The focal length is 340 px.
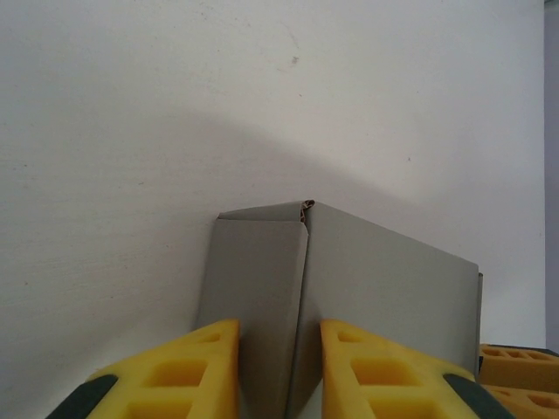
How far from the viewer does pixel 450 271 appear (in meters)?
0.14

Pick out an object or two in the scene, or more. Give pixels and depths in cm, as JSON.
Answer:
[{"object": "box", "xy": [384, 279], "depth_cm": 10.9}]

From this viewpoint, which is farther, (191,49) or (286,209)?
(191,49)

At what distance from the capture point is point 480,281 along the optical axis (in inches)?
6.69

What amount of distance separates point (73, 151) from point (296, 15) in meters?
0.11

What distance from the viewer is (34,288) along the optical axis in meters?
0.08

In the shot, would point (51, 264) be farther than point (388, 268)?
No

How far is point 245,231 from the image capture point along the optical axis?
0.326 feet

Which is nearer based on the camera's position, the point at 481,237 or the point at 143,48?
the point at 143,48

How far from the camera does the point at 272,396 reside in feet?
0.25

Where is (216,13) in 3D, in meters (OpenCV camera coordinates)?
(-0.021, -0.068, 0.118)

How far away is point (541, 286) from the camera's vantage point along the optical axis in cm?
47.6

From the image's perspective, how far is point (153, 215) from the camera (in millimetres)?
104

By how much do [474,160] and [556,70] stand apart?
15.22 inches

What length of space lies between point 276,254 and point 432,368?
4.2 centimetres

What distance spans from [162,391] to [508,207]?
411 mm

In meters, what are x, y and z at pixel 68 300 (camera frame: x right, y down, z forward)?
(-0.054, 0.024, 0.089)

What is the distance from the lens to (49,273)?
86 millimetres
